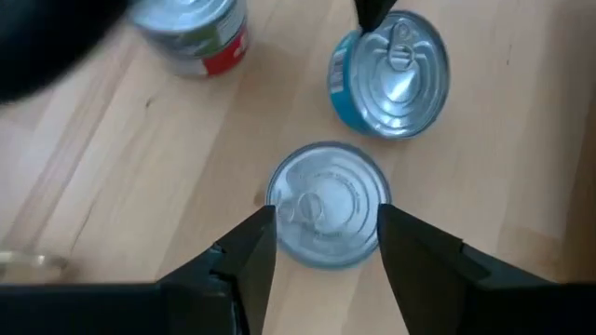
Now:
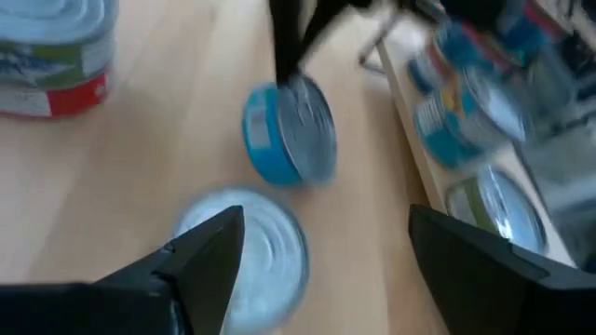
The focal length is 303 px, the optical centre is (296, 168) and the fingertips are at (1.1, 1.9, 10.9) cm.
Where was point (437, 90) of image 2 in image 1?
out of view
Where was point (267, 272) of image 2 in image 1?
[347, 223]
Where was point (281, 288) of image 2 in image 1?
[358, 239]
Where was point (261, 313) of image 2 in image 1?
[339, 257]
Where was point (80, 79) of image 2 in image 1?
[220, 47]
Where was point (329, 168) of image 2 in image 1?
[427, 121]
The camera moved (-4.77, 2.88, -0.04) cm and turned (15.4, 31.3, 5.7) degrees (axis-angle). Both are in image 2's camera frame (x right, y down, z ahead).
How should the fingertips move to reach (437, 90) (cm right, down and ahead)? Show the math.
In image 1: out of view, so can't triangulate
Depth by eye ≈ 29.1 cm
Right of the camera = (x - centre x) · depth / focal length = (437 - 296) · 29.1 / 303 = 13.5 cm
Down from the camera = (y - centre y) · depth / focal length = (90 - 168) · 29.1 / 303 = -7.5 cm
Offset = (right, down, depth) - fingertips = (13.5, -7.5, 29.1) - (1.1, 1.9, 10.9) = (12.4, -9.4, 18.2) cm
Would the fingertips close on that exact spot? no
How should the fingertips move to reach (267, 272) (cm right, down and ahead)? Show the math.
In image 1: (347, 223)
Lens distortion: small
Corrected for the turn = (347, 223) rotated by (-15.4, -31.3, -5.7) degrees = (182, 325)
Shift in x = 182 - 267 = -85 px
Pixels from centre = 182 - 296 = -114 px
Depth = (focal length · move right - pixels from centre · move ahead) / shift = (303 · (-4.77) - (-114) · (-0.04)) / (-85) = (-1445.31 - 4.56) / (-85) = -1449.87 / (-85) = 17.1 cm
Right of the camera = (x - centre x) · depth / focal length = (267 - 296) · 17.1 / 303 = -1.6 cm
Down from the camera = (y - centre y) · depth / focal length = (272 - 168) · 17.1 / 303 = 5.9 cm
Offset = (right, down, depth) - fingertips = (-1.6, 5.9, 17.1) - (1.1, 1.9, 10.9) = (-2.7, 4.0, 6.2) cm
Would the fingertips close on that exact spot? no
